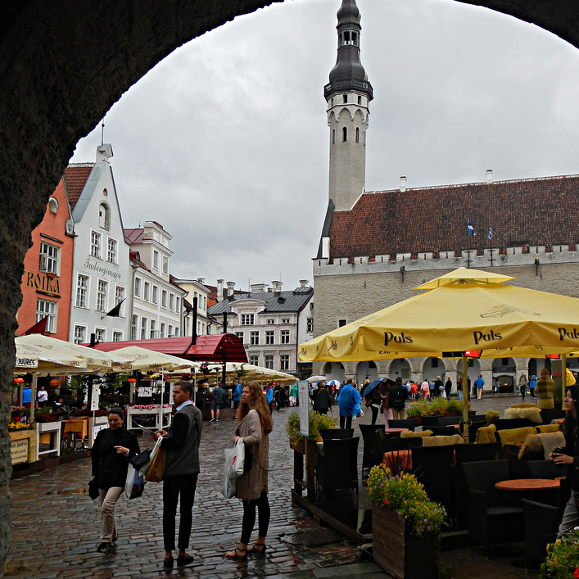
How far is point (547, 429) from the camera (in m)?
8.375
